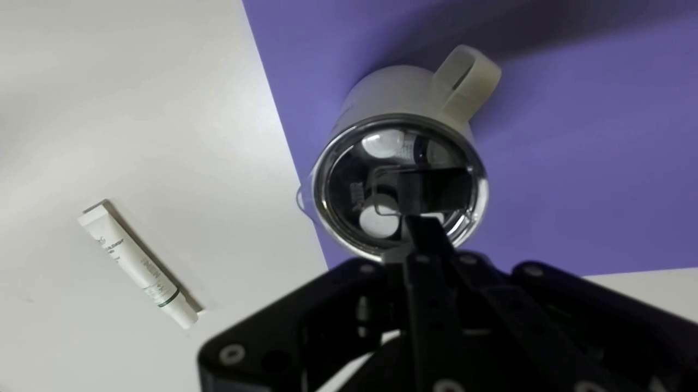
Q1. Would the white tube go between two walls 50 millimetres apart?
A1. Yes

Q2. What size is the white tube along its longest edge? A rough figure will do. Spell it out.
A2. One hundred forty-two millimetres

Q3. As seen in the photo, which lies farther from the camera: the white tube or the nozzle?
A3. The white tube

